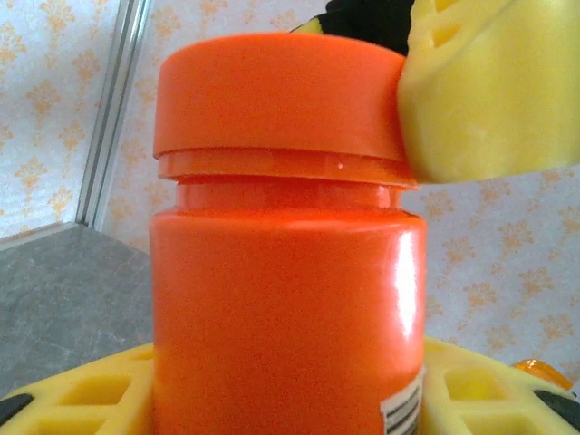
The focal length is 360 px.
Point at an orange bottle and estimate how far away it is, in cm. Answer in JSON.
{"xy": [288, 253], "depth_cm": 4.8}
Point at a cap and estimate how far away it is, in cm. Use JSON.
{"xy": [270, 104], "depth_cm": 4.9}
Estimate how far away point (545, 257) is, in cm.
61.0
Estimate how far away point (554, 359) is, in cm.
64.3
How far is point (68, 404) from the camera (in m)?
0.061
